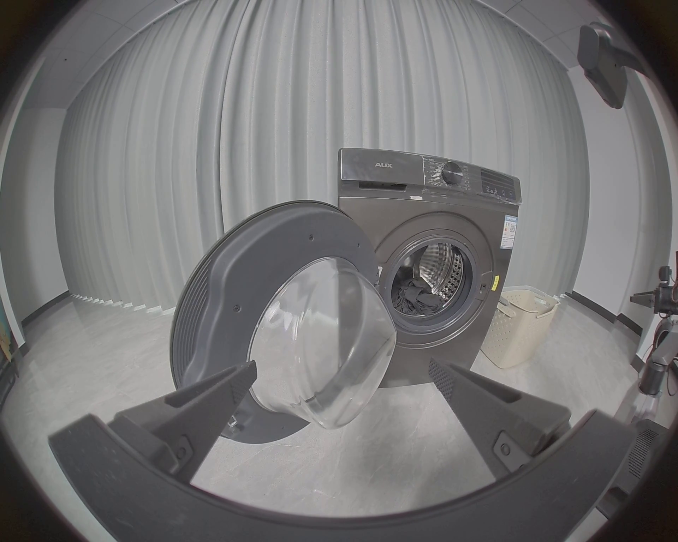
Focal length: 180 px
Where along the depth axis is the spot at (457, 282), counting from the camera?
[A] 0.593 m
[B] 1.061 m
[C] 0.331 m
[A]
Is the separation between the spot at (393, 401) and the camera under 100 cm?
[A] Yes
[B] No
[A]
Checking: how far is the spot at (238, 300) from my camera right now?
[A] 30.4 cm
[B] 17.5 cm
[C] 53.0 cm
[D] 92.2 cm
[B]
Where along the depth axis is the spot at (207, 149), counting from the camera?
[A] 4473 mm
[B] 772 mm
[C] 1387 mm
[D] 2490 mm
[B]
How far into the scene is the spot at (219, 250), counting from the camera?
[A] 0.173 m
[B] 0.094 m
[A]
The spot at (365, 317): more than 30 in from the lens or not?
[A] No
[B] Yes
[A]
